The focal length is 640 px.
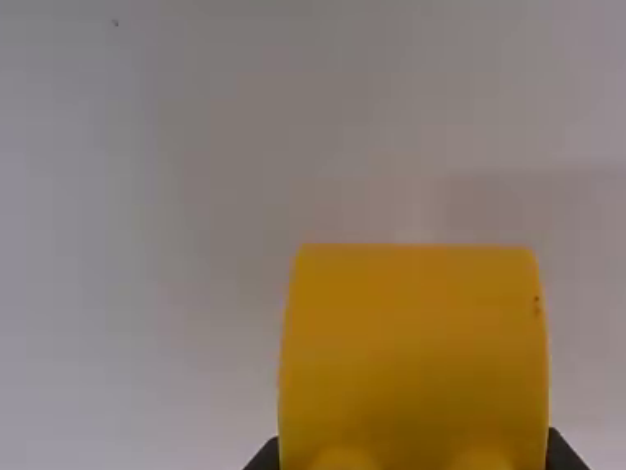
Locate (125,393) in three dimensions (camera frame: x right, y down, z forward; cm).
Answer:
(-3.6, 3.1, 13.0)

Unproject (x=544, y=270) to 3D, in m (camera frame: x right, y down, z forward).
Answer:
(0.045, 0.007, 0.121)

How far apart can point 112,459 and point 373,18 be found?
0.101m

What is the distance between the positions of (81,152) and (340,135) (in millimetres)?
41

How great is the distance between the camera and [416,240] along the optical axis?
118mm

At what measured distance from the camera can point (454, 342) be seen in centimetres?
7.3

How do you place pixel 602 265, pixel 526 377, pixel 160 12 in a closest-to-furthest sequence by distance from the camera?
pixel 526 377, pixel 160 12, pixel 602 265

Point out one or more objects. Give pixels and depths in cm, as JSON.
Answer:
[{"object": "yellow block", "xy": [411, 347], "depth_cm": 7.4}]

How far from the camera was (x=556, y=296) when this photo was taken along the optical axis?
0.124m

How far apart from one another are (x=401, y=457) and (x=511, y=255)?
1.15 inches

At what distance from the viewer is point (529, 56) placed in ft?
0.337

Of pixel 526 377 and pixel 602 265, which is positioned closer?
pixel 526 377

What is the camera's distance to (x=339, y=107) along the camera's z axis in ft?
0.348

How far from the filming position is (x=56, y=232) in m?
0.115

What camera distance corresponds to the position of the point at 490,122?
0.108 m

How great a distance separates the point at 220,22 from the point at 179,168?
0.082 feet

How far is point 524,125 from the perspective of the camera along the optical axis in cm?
10.8

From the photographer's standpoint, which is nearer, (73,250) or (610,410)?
(73,250)
